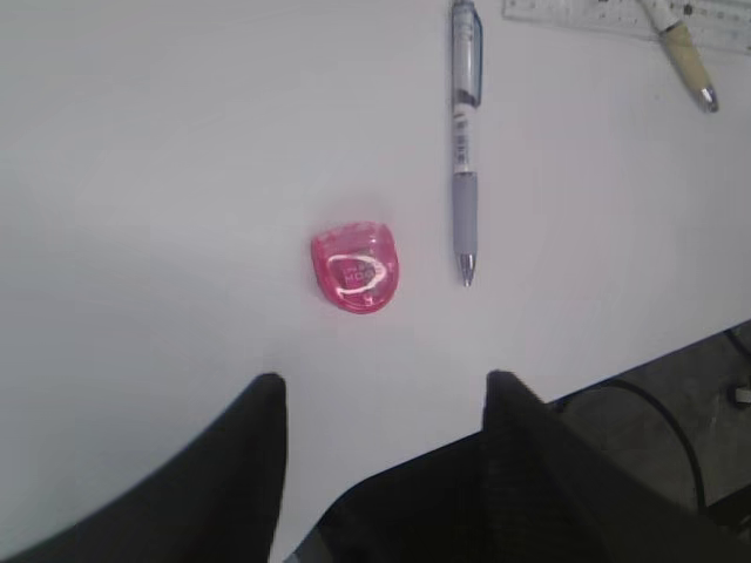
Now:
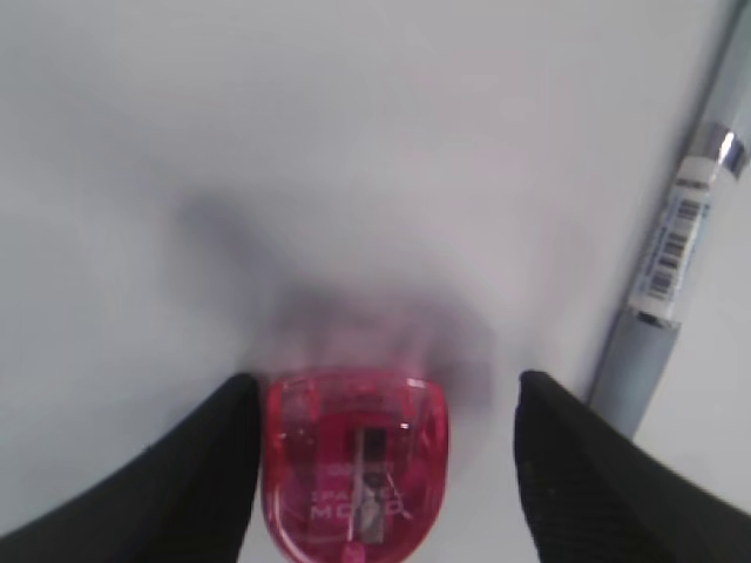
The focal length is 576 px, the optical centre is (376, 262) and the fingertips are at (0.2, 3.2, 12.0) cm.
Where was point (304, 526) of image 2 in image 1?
[344, 285]
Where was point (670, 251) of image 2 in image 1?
[460, 143]
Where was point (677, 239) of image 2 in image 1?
[461, 137]
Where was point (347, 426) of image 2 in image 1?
[350, 241]
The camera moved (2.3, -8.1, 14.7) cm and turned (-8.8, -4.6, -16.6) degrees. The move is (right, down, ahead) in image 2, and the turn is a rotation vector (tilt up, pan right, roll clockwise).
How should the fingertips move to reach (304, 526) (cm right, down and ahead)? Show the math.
In image 1: (344, 285)
Lens distortion: small
With the camera's turn undone = (344, 285) rotated by (8.8, 4.6, 16.6) degrees = (397, 194)
Disparity in y = 194 - 526 = -332 px
Pixels from centre = 194 - 262 = -68 px
Depth = (focal length * move down - pixels from centre * move ahead) / disparity = (576 * (-8.1) - (-68) * 14.7) / (-332) = (-4665.6 - (-999.6)) / (-332) = -3666 / (-332) = 11.0 cm
Right of the camera = (x - centre x) * depth / focal length = (304 - 376) * 11.0 / 576 = -1.4 cm
Down from the camera = (y - centre y) * depth / focal length = (526 - 262) * 11.0 / 576 = 5.0 cm
From the fingertips = (right, down, depth) - fingertips = (-1.4, 5.0, 11.0) - (0.2, 3.2, 12.0) = (-1.6, 1.8, -1.0) cm
Between the fingers? maybe
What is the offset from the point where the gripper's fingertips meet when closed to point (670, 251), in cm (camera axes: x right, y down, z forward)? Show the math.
In image 1: (460, 143)
Lens distortion: small
With the camera's turn undone = (460, 143) rotated by (8.8, 4.6, 16.6) degrees = (558, 83)
Disparity in y = 83 - 251 = -168 px
Pixels from centre = 83 - 262 = -179 px
Depth = (focal length * move down - pixels from centre * move ahead) / disparity = (576 * (-8.1) - (-179) * 14.7) / (-168) = (-4665.6 - (-2631.3)) / (-168) = -2034.3 / (-168) = 12.1 cm
Right of the camera = (x - centre x) * depth / focal length = (670 - 376) * 12.1 / 576 = 6.2 cm
Down from the camera = (y - centre y) * depth / focal length = (251 - 262) * 12.1 / 576 = -0.2 cm
From the fingertips = (right, down, depth) - fingertips = (6.2, -0.2, 12.1) - (0.2, 3.2, 12.0) = (6.0, -3.4, 0.1) cm
Between the fingers? no
